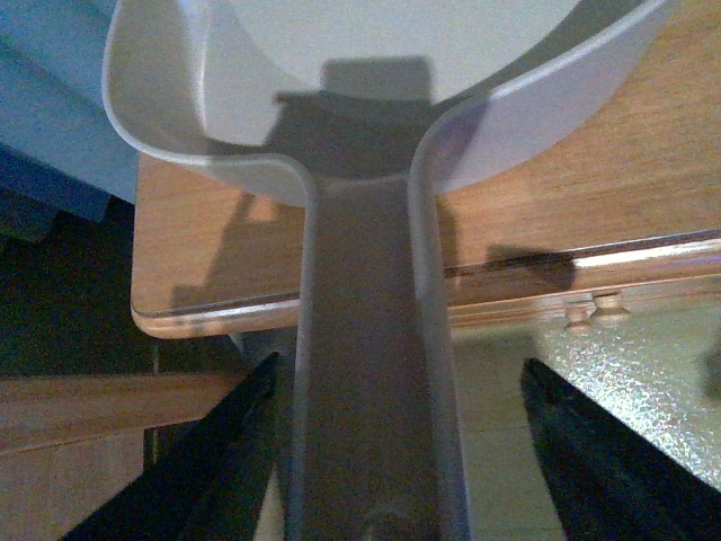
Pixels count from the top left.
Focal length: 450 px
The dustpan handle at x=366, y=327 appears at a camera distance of 101 mm.
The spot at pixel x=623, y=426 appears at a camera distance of 78 mm.
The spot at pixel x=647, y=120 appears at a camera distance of 148 mm.
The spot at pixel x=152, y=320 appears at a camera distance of 202 mm.
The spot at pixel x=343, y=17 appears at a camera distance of 200 mm.
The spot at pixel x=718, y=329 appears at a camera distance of 557 mm.
